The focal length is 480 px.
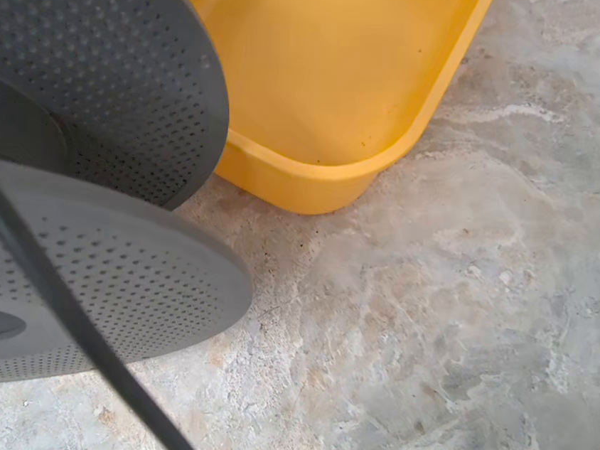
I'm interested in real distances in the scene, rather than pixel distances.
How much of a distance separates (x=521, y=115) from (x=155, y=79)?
241mm

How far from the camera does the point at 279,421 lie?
0.23 m

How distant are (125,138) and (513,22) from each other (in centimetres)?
27.7

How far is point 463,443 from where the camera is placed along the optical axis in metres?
0.24

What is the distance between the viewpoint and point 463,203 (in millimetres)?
283

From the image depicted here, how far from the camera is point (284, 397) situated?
233mm

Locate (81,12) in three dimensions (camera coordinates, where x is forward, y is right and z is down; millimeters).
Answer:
(114, -53, -47)

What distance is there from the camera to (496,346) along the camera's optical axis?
0.839 ft

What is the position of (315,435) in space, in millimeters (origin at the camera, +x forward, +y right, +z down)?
(228, 6, 97)

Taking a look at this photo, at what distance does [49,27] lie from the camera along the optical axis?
113 mm

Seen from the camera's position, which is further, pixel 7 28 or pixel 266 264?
pixel 266 264

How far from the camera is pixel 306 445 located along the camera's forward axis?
226 mm

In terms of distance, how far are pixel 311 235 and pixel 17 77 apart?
0.17 metres

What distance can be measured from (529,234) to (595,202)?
0.04 m

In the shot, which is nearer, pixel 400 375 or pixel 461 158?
pixel 400 375

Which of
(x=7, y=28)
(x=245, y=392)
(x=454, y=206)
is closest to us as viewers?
(x=7, y=28)

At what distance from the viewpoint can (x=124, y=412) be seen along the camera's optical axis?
22.0cm
